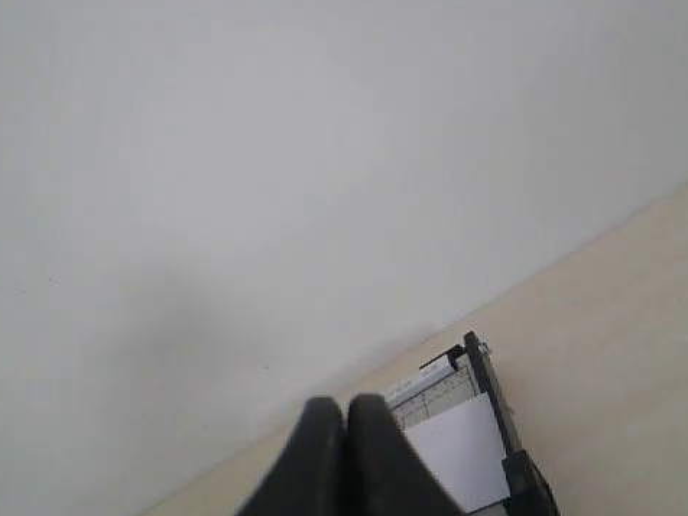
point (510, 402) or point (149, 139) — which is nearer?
point (510, 402)

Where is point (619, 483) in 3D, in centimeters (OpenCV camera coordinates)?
(15.9, 13.0, 41.3)

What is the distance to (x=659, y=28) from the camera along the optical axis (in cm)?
60.3

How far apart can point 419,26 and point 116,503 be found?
1.967 feet

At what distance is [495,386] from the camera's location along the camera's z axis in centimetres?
50.0

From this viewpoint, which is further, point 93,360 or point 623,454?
point 93,360

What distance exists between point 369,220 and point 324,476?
0.585m

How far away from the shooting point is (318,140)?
64.2cm

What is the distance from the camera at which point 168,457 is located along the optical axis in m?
0.776

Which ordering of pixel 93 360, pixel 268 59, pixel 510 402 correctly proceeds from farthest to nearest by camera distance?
pixel 93 360
pixel 268 59
pixel 510 402

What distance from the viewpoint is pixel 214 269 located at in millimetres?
692

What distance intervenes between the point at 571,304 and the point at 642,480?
0.223 meters

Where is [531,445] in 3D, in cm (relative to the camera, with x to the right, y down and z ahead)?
(12.8, 12.8, 48.8)

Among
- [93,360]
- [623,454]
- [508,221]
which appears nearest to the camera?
[623,454]

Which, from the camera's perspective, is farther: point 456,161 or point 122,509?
point 122,509

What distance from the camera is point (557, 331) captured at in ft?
1.923

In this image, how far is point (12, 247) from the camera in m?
0.686

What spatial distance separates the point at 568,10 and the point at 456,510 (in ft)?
1.950

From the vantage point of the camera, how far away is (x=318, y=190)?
660mm

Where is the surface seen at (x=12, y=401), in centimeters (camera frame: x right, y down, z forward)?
(-34.6, 14.9, 75.2)

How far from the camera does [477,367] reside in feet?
1.731

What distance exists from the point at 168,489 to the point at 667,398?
55.1cm

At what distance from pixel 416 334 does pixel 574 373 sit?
0.705 ft
